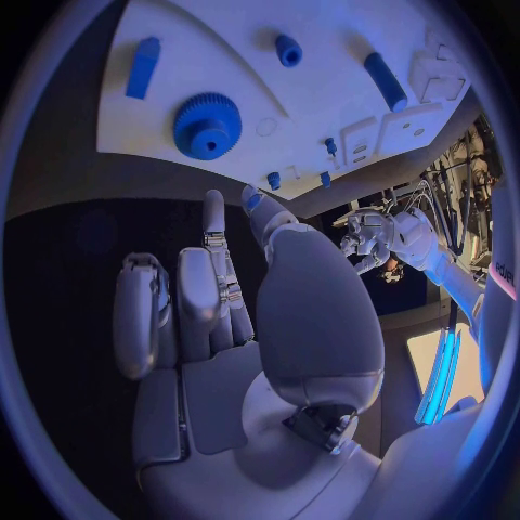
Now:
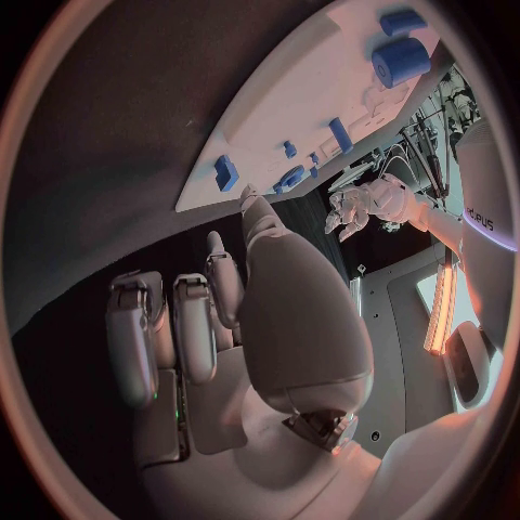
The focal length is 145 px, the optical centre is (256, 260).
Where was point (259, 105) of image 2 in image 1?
out of view
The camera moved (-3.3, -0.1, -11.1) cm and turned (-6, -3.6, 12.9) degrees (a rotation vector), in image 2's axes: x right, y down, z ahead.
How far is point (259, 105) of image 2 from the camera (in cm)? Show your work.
Same point in image 1: out of view, so can't triangulate
Depth ≈ 8.2 cm
